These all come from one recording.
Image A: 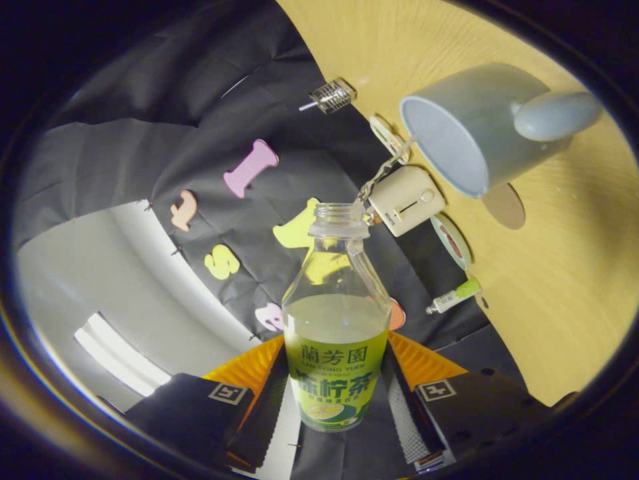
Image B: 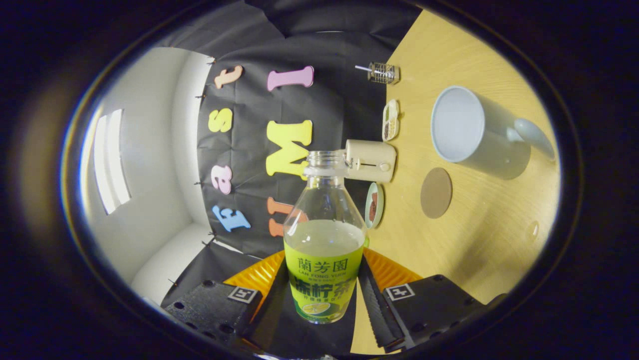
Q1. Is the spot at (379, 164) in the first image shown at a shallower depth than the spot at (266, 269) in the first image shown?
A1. Yes.

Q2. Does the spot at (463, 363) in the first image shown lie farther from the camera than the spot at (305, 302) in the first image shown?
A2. Yes.

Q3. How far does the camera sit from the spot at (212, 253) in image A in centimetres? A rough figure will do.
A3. 106 centimeters.

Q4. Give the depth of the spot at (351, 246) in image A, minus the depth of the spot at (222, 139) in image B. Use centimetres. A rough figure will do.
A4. -81 centimeters.

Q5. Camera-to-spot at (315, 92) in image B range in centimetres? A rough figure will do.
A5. 70 centimeters.

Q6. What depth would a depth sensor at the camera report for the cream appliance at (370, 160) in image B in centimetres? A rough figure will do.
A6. 49 centimeters.

